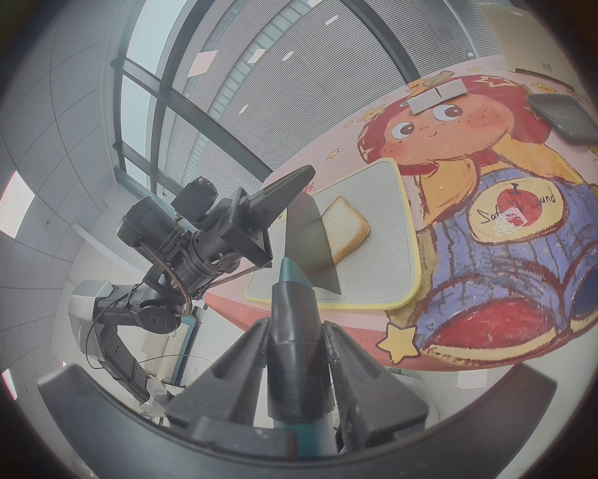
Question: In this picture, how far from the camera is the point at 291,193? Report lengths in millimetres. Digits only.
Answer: 164

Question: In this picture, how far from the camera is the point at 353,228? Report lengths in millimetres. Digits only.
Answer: 160

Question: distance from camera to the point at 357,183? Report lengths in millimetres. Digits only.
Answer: 210

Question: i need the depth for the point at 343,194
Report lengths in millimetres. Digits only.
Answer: 222

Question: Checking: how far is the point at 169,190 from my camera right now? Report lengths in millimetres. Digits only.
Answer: 2037

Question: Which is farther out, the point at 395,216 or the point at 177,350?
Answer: point at 177,350

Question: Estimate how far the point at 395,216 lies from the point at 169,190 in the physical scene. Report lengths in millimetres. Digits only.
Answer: 2915

